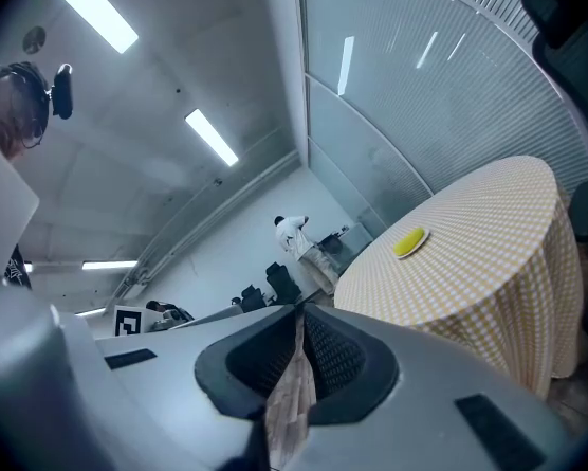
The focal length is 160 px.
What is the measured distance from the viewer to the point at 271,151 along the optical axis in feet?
10.531

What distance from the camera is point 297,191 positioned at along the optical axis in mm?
3416

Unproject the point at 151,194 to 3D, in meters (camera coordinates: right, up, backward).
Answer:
(-3.058, 0.845, -2.712)

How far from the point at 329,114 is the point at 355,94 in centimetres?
53.1

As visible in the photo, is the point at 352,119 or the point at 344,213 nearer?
the point at 352,119

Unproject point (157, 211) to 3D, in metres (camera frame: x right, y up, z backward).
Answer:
(-3.328, 0.552, -3.178)

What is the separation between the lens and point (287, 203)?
3442mm

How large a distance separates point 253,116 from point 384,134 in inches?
103.69

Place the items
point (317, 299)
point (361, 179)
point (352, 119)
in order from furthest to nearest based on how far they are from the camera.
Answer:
point (317, 299)
point (361, 179)
point (352, 119)

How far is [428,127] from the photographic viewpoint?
670mm

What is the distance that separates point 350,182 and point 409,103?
1.491 m

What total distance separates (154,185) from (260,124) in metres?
2.541

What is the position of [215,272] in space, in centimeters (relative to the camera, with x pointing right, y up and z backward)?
(-191.5, -91.1, -364.2)

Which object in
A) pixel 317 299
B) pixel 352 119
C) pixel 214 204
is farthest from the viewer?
pixel 214 204

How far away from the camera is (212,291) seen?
11.854 feet

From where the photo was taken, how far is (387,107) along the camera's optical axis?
0.823 metres

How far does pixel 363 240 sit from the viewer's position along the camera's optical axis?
8.920 ft

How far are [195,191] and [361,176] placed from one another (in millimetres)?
3668

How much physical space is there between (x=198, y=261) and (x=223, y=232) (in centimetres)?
108.8

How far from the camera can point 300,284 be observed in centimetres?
322.1

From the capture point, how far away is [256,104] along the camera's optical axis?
236.8cm

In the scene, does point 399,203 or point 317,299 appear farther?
point 317,299

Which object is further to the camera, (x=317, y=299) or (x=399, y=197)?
(x=317, y=299)
